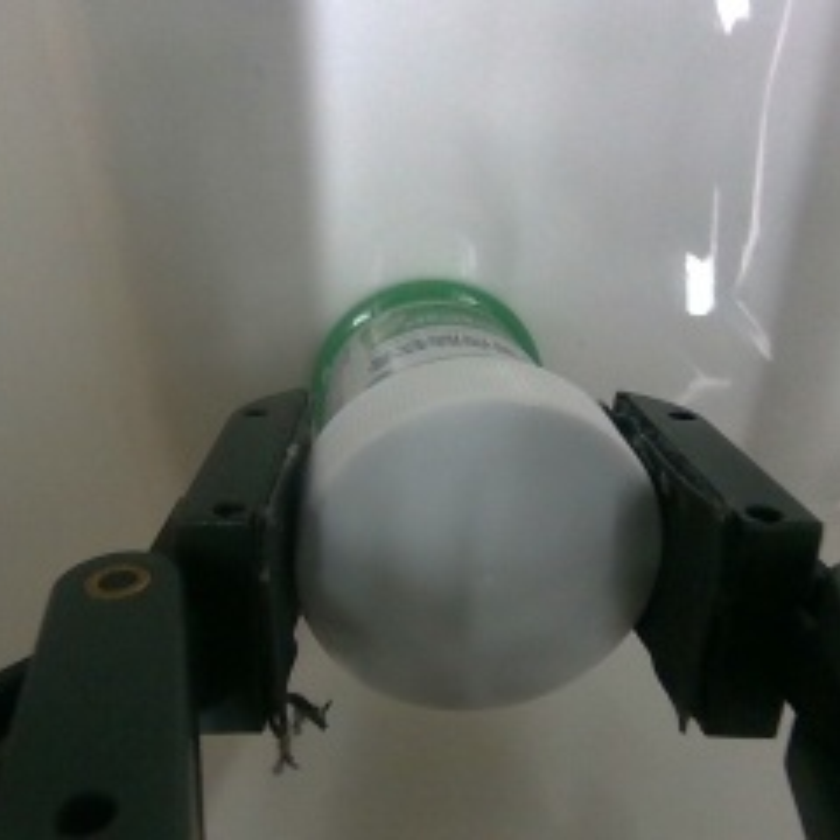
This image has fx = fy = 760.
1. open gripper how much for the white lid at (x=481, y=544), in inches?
I'd put it at 1.5 inches.
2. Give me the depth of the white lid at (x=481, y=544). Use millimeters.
Looks like 81 millimeters.
